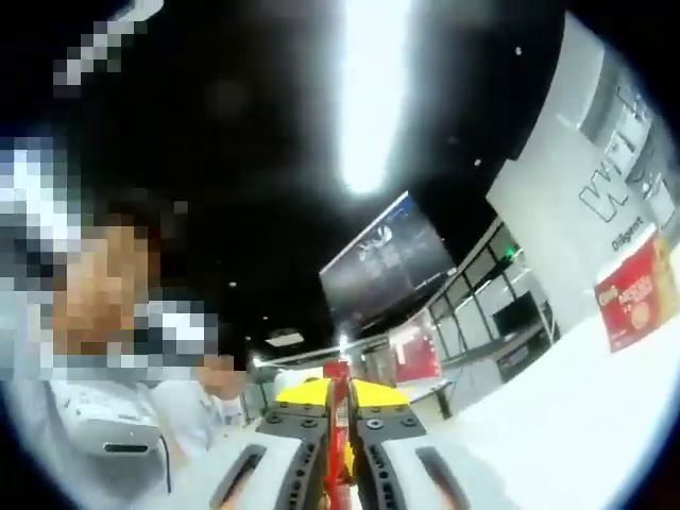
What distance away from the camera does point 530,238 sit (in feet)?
6.240

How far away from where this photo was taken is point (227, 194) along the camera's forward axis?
1.801 m

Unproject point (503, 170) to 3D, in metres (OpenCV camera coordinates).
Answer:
(2.018, -1.316, 2.049)

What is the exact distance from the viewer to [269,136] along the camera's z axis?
146.1 cm

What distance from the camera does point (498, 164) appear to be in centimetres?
201.5

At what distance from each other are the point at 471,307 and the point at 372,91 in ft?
14.106

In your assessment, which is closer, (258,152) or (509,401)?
(509,401)

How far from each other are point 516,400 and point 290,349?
4.884 m

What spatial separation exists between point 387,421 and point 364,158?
1928 millimetres

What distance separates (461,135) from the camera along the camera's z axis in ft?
5.589

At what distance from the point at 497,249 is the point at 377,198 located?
249.3 cm

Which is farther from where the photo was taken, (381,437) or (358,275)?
(358,275)

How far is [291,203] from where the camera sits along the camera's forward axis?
2.080 metres

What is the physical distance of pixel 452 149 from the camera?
1849mm

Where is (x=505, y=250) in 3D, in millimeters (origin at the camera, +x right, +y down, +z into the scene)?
(2717, -422, 3009)

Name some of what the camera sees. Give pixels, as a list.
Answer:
- thin red pouch (342, 424)

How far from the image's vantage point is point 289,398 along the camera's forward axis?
0.088m

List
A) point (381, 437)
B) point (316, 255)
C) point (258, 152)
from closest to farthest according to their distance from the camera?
point (381, 437) → point (258, 152) → point (316, 255)
